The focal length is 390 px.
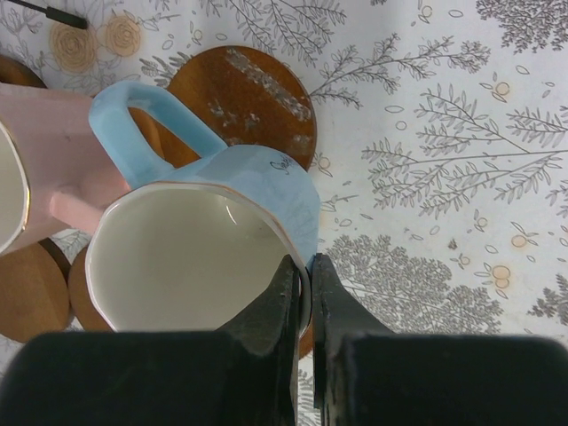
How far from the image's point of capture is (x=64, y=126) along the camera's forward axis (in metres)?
0.197

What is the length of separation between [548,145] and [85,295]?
0.355 metres

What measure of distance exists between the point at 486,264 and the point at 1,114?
278mm

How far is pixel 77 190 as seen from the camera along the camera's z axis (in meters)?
0.195

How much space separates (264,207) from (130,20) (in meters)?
0.213

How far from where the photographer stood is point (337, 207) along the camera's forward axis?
0.264 metres

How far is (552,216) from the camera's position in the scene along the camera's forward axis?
229mm

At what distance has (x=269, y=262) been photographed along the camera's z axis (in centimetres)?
17.8

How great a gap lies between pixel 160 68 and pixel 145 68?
0.011 meters

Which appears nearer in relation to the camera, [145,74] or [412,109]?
[412,109]

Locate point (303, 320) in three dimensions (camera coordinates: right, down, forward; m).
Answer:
(0.004, 0.023, 0.083)

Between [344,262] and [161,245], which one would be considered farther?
[344,262]

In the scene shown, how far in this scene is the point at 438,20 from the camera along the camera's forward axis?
0.726ft

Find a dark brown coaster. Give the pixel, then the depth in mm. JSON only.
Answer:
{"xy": [248, 89], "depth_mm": 248}

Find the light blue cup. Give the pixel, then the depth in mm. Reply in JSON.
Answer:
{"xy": [271, 177], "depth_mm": 157}

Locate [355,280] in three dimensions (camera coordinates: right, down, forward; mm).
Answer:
(52, 49, 273)

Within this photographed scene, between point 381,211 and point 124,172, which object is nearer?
point 124,172

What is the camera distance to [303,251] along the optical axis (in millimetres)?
135

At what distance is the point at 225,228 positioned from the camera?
0.185m
